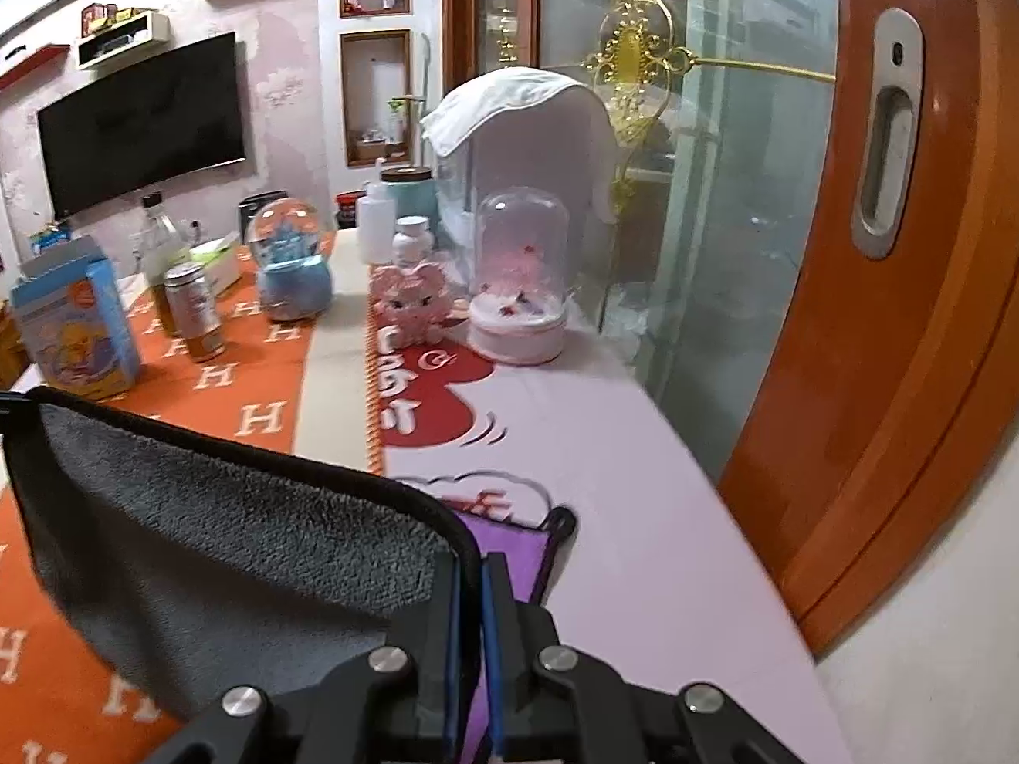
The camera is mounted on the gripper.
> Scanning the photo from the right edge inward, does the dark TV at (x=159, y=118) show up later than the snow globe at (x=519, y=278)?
yes
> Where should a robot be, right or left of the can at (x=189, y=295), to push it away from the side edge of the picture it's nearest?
left
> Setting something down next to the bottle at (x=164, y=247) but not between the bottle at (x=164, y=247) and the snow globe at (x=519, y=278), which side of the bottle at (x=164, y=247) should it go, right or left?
left
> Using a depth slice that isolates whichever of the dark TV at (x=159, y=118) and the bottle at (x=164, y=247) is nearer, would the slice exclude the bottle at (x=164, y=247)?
no
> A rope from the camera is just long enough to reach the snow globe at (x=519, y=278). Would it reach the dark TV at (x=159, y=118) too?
no
